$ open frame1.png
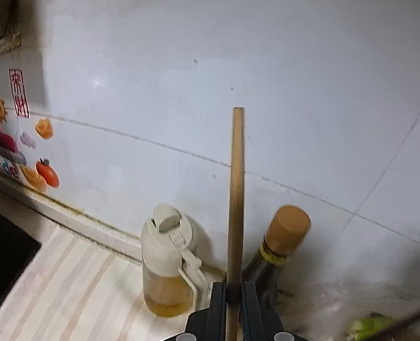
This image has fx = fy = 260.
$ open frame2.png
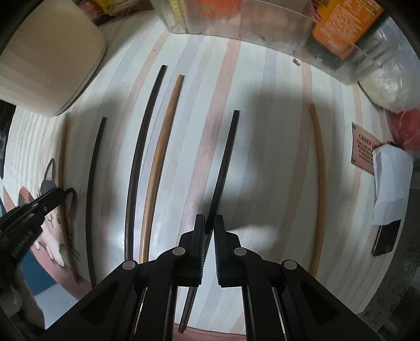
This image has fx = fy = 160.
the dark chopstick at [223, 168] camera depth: 4.7 in
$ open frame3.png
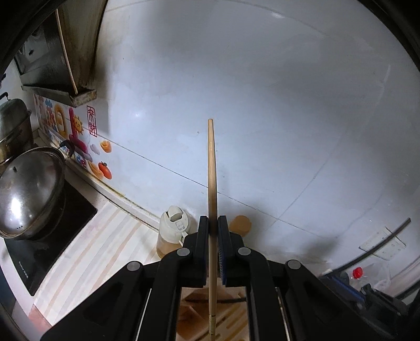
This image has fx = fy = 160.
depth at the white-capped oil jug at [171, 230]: 11.3 in
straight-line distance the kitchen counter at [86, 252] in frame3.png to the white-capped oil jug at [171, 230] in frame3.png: 11.1 in
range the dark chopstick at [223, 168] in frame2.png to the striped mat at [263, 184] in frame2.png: 1.3 in
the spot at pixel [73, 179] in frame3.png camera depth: 17.3 in
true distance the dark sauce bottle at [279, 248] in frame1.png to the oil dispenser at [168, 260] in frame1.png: 4.6 in
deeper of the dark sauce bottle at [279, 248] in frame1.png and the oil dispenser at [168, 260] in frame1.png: the oil dispenser
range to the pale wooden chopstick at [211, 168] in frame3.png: 5.3 in
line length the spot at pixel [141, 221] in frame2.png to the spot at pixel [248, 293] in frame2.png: 4.0 in
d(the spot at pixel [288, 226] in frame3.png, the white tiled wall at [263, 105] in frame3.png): 9.2 in
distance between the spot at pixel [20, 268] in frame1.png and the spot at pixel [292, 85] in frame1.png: 19.3 in
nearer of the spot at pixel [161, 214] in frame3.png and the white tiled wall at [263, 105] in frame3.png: the white tiled wall at [263, 105] in frame3.png
